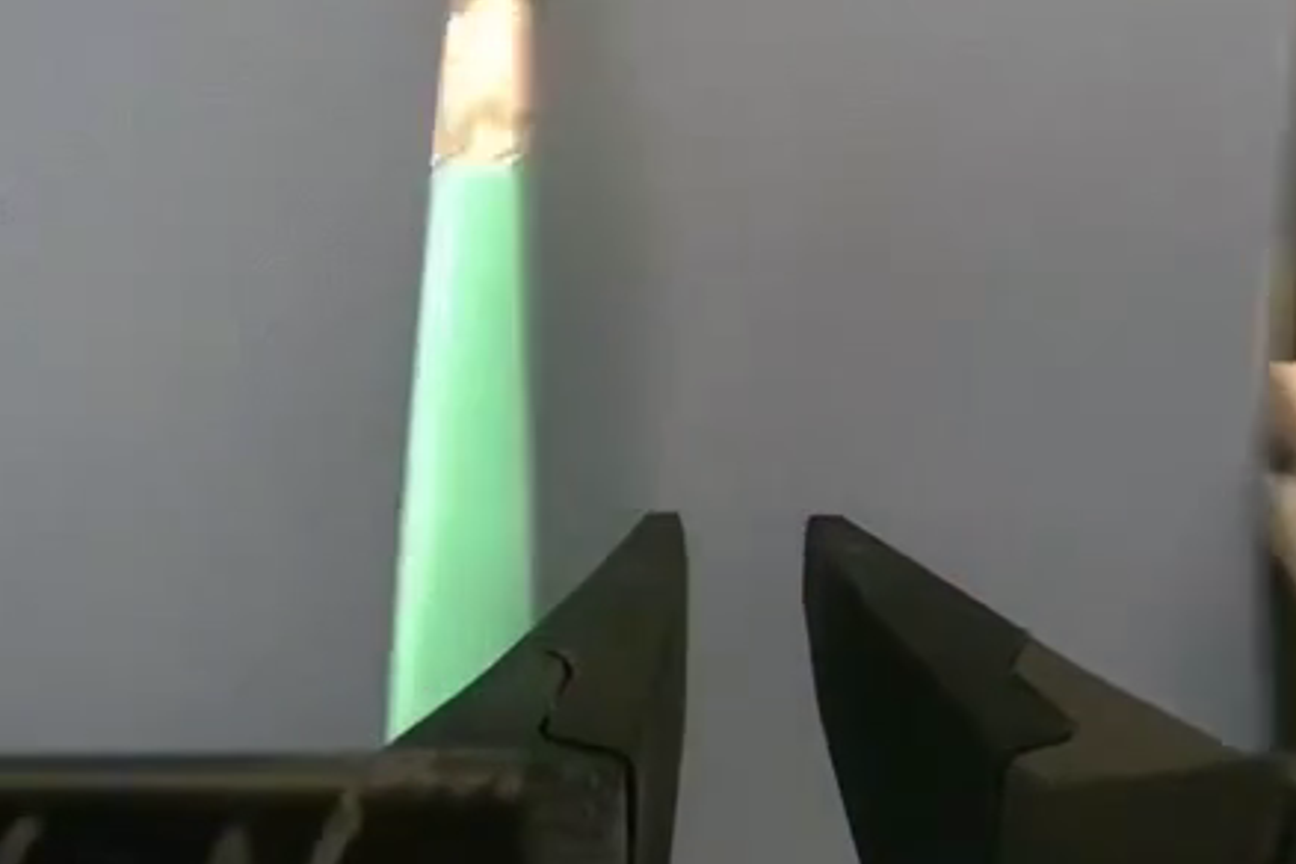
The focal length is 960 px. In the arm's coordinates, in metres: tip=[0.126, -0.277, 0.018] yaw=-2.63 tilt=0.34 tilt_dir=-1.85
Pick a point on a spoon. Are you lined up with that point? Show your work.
Spoon: pixel (463, 350)
Where the gripper would land: (687, 502)
Offset right in the image ≈ -0.031 m
Offset up in the image ≈ 0.022 m
Image right, in the arm's axes = (cos(yaw), sin(yaw)) = (cos(-2.63), sin(-2.63)) = (-0.872, -0.490)
Image up, in the arm's axes = (-sin(yaw), cos(yaw)) = (0.490, -0.872)
Move = offset right × image right + offset up × image up = -0.031 × (-0.872, -0.490) + 0.022 × (0.490, -0.872) = (0.038, -0.004) m
New position = tip + move = (0.126, -0.277) + (0.038, -0.004) = (0.164, -0.281) m
Distance to move = √(0.038² + (-0.004)²) = 0.038 m
Lined up (within 0.02 m)? 0.038 ≥ 0.02, so no
